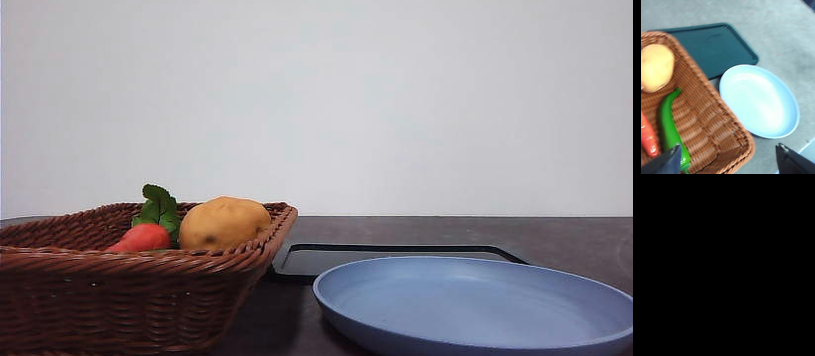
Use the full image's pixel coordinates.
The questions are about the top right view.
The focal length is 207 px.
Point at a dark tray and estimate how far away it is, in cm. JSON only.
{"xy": [710, 46], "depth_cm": 53.3}
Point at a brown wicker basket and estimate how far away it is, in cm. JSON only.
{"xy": [713, 136], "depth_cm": 36.3}
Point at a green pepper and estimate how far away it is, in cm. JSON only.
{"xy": [669, 128], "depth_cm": 31.5}
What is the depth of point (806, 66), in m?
0.68
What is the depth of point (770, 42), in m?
0.67
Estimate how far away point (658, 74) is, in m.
0.34
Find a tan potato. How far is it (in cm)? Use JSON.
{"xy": [654, 67], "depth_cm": 33.4}
